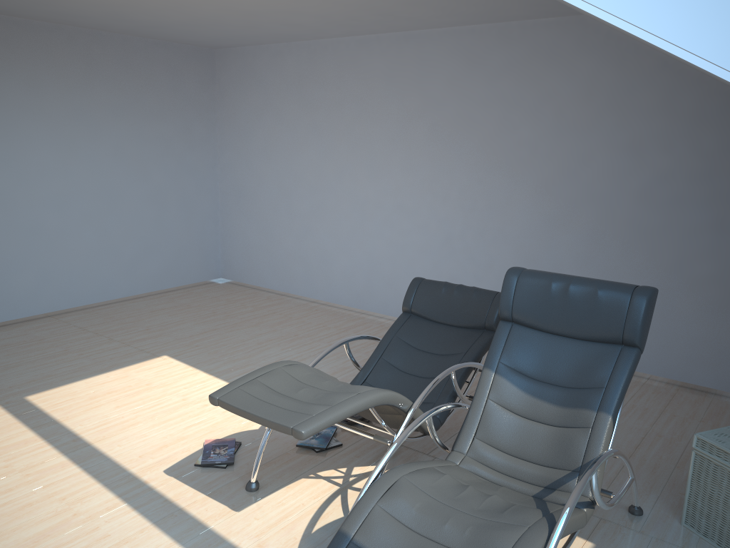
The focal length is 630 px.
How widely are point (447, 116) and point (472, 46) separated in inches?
26.0

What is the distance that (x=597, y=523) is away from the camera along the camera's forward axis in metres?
3.26

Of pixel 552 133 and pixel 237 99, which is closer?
pixel 552 133

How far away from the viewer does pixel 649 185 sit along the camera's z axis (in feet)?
16.6

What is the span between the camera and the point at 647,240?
5.13m

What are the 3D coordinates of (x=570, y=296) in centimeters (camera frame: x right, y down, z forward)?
(102, 11, 314)

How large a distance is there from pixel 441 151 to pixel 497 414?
3.57 m

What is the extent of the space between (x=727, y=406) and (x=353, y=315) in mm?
3636

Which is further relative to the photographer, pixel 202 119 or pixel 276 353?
pixel 202 119

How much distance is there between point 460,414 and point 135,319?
12.3 ft

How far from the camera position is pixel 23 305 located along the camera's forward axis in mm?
6395

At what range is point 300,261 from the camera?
7503 millimetres

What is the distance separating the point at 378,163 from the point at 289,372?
3.73 meters

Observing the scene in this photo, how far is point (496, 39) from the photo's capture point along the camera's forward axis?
5.64 meters

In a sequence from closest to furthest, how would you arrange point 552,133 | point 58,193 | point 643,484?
point 643,484 < point 552,133 < point 58,193

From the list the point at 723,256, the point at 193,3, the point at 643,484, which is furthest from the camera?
the point at 193,3

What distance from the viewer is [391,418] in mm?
3485

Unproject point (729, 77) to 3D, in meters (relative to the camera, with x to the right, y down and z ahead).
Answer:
(1.25, -0.67, 2.17)

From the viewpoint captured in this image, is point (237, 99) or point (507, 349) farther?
point (237, 99)

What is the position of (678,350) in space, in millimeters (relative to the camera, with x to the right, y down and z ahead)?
(2537, 620, 5118)

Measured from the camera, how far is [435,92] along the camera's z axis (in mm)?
6085

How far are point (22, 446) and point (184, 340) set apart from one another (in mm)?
2151

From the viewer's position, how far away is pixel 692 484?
3193mm
